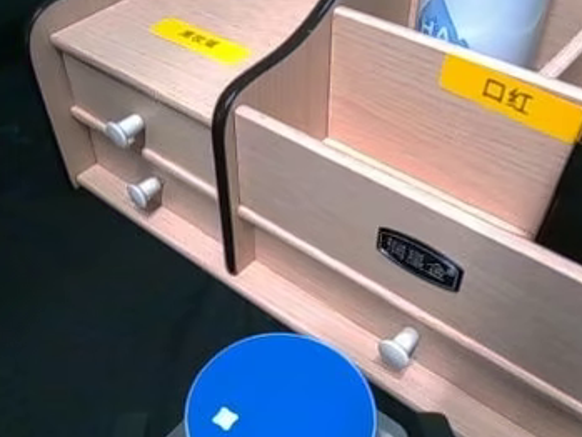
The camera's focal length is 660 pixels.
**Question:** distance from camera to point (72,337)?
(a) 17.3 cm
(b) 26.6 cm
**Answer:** (b)

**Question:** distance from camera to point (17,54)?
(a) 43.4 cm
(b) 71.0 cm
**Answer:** (a)

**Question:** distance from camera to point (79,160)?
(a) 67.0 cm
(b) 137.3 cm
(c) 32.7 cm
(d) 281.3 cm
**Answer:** (c)

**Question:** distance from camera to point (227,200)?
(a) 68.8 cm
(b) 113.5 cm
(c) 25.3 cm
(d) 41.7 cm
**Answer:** (c)

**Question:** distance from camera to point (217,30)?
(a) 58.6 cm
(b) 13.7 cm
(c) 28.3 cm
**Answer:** (c)

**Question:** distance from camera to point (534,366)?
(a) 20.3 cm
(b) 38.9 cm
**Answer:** (a)

